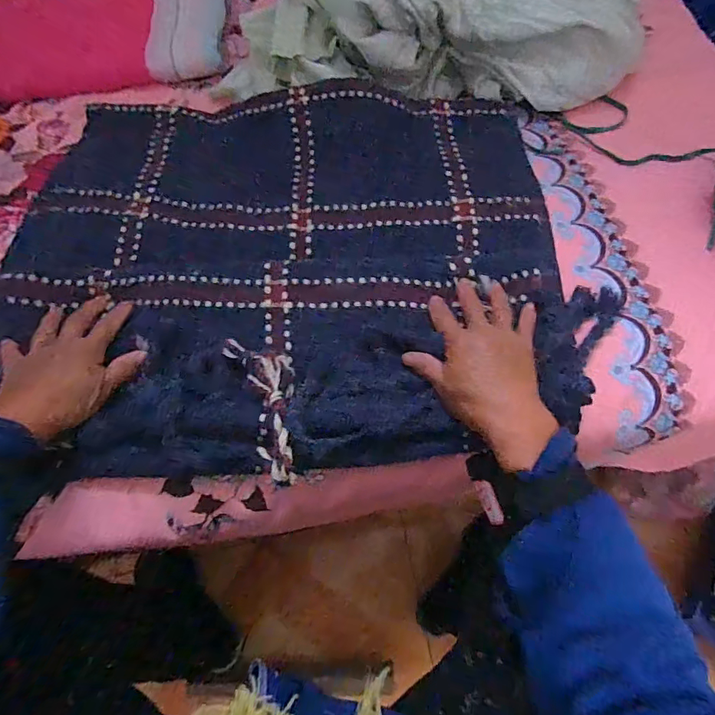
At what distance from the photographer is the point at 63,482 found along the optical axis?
412mm

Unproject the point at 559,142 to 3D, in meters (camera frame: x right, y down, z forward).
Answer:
(0.264, -0.281, 0.542)

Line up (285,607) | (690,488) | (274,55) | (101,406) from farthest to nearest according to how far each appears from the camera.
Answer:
(285,607) > (690,488) > (274,55) > (101,406)

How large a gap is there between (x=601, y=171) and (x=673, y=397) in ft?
0.937

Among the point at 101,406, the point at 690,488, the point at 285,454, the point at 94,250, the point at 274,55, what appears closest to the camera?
the point at 285,454

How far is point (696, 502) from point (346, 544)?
60.3 centimetres

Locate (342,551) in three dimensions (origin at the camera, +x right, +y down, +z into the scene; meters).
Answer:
(-0.022, 0.356, 0.863)

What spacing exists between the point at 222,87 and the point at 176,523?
561 mm

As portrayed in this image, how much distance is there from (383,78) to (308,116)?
0.115m

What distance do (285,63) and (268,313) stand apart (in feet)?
1.160

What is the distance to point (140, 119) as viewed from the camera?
60.3cm

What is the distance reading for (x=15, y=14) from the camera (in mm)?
696

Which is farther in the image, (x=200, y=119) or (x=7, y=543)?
(x=200, y=119)

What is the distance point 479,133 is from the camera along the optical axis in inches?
21.38

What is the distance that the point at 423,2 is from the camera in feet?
1.609

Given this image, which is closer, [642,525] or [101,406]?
[101,406]

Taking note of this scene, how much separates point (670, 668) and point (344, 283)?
0.384m

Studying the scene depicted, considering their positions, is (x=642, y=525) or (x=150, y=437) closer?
(x=150, y=437)

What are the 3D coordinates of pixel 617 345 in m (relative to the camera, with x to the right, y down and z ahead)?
(0.263, -0.013, 0.426)

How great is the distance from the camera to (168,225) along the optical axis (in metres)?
0.523

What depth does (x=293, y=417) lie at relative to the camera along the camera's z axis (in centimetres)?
38.9

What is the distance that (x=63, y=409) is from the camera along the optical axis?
409 mm

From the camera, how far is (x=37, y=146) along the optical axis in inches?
23.77
